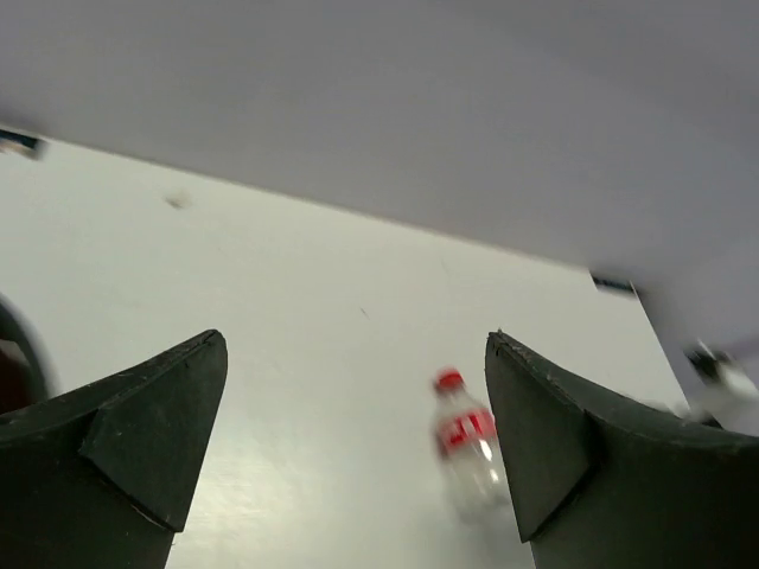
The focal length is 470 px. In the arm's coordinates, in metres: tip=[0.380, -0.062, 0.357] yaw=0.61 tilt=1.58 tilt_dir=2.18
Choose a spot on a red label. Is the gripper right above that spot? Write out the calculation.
Red label: pixel (476, 426)
Spot straight below the gripper: (193, 542)
Gap right in the picture ≈ 0.259 m
Gap up in the picture ≈ 0.126 m
Picture right, in the arm's axes = (cos(yaw), sin(yaw)) = (cos(0.61), sin(0.61)) = (0.820, 0.573)
Picture up, in the arm's axes = (-sin(yaw), cos(yaw)) = (-0.573, 0.820)
Move = gap right * picture right + gap up * picture up = 0.259 * (0.820, 0.573) + 0.126 * (-0.573, 0.820) = (0.140, 0.252) m
Target = tip + move = (0.380, -0.062) + (0.140, 0.252) = (0.520, 0.190) m
Length of the move = sqrt(0.140^2 + 0.252^2) = 0.288 m
Lined up (within 0.02 m)? 0.288 >= 0.02, so no
